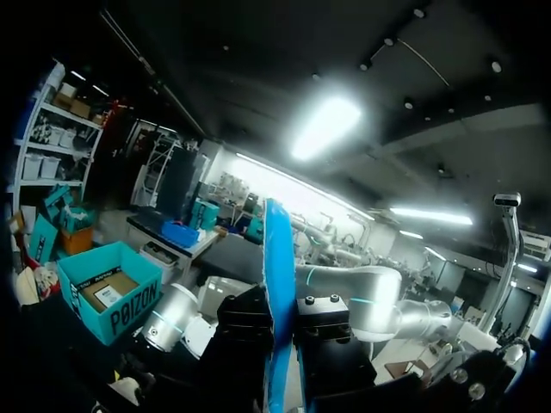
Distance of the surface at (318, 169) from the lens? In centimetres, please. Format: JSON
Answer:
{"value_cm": 472.8}
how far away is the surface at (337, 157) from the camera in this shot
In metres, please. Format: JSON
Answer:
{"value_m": 3.664}
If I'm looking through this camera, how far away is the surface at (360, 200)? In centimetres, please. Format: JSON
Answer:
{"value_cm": 526.1}
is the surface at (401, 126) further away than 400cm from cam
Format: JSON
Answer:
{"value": false}
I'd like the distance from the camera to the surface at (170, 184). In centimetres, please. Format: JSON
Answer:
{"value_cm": 154.1}
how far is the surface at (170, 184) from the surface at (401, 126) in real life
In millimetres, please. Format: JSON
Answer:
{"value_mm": 2790}
